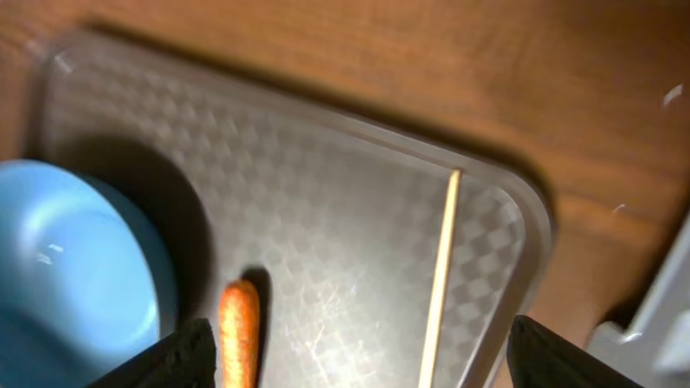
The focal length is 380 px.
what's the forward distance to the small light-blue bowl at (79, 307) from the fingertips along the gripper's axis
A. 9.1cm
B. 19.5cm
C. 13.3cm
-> B. 19.5cm
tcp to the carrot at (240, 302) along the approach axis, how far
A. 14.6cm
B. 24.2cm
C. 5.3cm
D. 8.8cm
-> A. 14.6cm
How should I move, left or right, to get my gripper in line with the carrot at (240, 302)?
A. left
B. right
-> A. left
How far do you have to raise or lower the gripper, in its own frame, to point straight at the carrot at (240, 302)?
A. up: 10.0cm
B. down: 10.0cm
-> B. down: 10.0cm
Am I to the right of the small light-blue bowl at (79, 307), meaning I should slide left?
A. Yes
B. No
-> A. Yes
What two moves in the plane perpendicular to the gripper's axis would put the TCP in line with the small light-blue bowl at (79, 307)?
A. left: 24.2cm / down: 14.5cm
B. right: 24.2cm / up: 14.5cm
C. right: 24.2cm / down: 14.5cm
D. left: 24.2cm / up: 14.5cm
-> A. left: 24.2cm / down: 14.5cm
